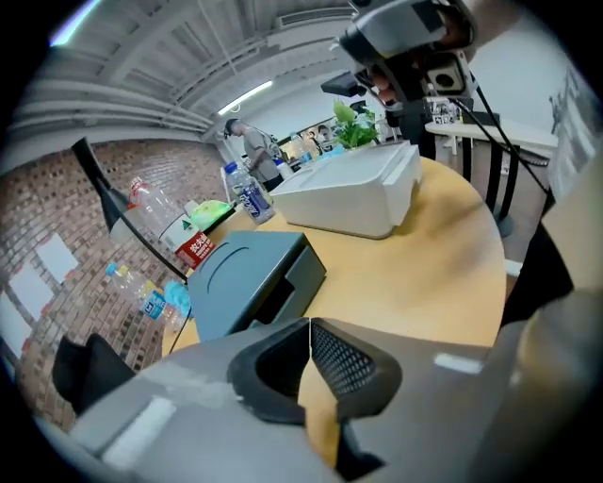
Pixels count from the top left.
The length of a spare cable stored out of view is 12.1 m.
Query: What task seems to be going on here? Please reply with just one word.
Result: Manipulation
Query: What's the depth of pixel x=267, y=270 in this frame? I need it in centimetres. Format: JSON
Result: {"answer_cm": 12.2}
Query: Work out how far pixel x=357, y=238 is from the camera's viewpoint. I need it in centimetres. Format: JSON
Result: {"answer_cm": 19.7}
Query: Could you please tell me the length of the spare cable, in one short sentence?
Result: The spare cable is 12.1 m long.
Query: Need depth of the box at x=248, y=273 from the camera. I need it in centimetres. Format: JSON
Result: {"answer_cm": 13.3}
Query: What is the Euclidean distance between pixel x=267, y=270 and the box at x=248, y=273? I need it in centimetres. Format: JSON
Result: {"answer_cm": 2.6}
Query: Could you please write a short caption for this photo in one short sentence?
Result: A fisheye view from a gripper shows a round wooden table with plastic bottles and box-like items in a brick-walled room.
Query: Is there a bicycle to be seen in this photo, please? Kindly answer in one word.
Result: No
